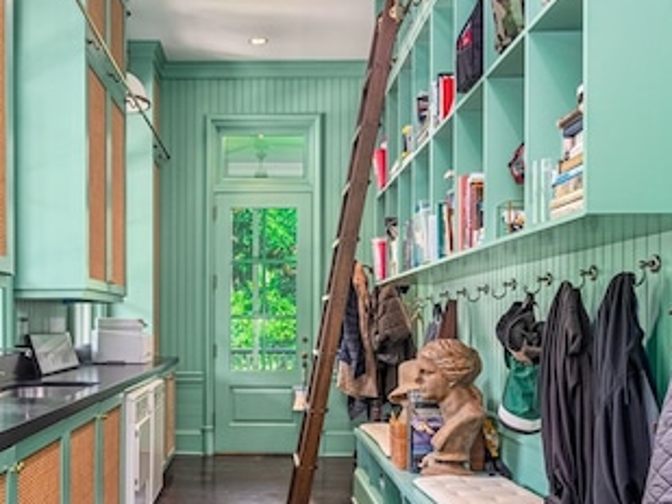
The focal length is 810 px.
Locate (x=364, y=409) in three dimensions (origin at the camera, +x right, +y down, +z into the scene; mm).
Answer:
(163, 956, 4867)

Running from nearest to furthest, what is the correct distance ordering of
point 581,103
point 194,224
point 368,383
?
point 581,103 → point 368,383 → point 194,224

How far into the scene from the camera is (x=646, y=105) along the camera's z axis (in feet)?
6.40

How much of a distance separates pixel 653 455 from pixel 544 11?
3.90 ft

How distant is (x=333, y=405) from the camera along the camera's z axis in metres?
7.00

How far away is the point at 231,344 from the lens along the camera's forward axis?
7076 mm

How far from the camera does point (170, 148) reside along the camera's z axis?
7.11 metres

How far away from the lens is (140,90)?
539 cm

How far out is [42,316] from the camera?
15.2 ft

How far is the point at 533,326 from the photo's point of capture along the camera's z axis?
2.97 metres

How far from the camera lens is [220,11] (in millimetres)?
6003

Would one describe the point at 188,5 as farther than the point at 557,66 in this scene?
Yes

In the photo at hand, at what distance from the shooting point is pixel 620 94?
195 cm

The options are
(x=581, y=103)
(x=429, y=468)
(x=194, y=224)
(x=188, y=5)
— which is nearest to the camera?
(x=581, y=103)

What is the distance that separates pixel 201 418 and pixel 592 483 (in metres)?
5.24

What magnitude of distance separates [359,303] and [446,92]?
147 centimetres

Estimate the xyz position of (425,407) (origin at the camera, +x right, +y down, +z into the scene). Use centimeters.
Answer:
(39, 70, 362)

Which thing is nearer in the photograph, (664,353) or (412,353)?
(664,353)

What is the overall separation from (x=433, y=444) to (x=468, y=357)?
15.2 inches

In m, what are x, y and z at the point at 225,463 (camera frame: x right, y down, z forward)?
(-0.92, 1.75, 6.49)

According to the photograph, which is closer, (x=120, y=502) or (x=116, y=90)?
(x=120, y=502)

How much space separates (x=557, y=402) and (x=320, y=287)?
475 cm

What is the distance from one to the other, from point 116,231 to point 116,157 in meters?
0.47
